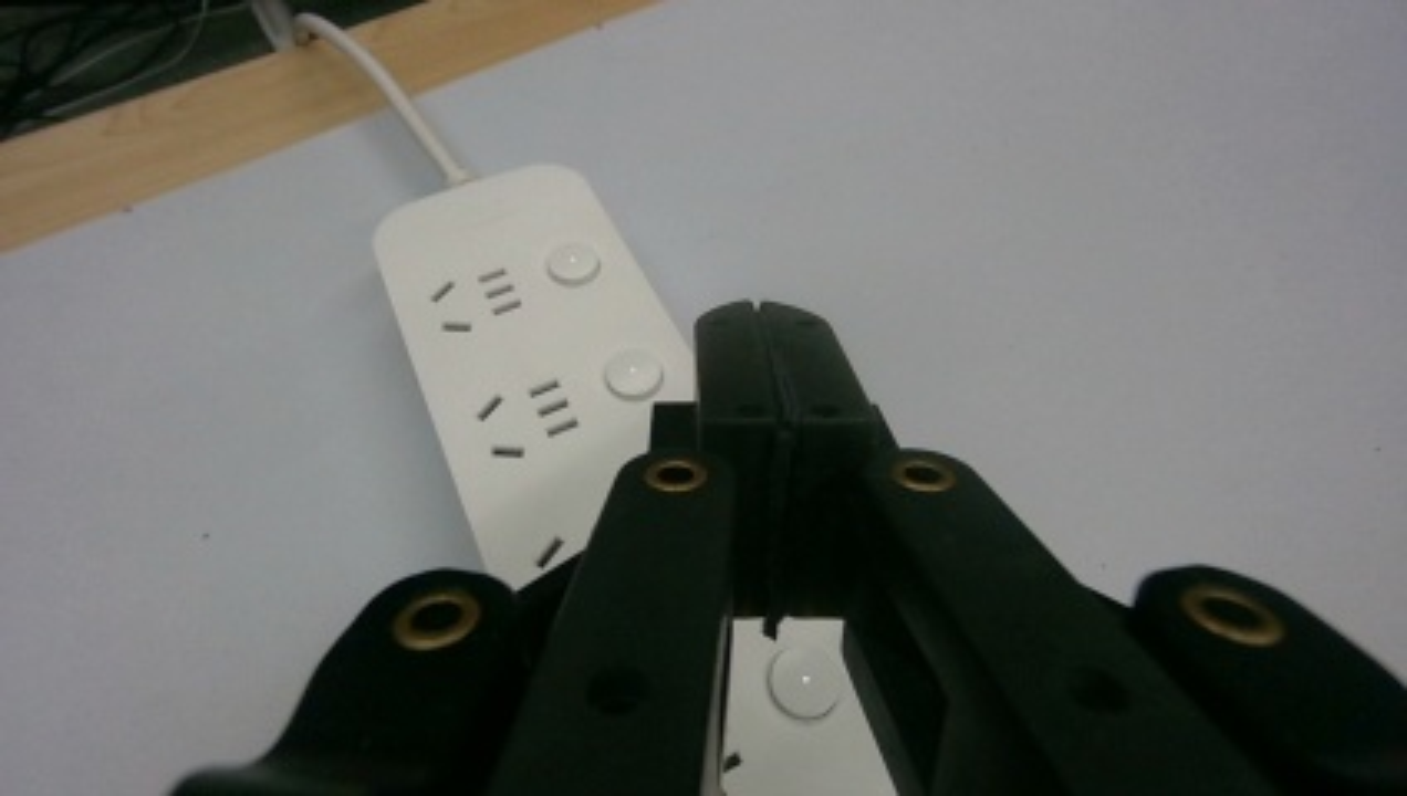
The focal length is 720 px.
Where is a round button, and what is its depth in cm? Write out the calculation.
Position in the image: (804, 674)
Endpoints: (771, 683), (837, 683)
Size in pixels = 837 - 771 = 66 px
Real size ≈ 1.3 cm
Distance from the camera = focal length · real size / size in pixels = 720 · 1.3 / 66 = 14.2 cm
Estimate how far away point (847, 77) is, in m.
0.309
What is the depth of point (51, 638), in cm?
17.8
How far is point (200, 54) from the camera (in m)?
1.550
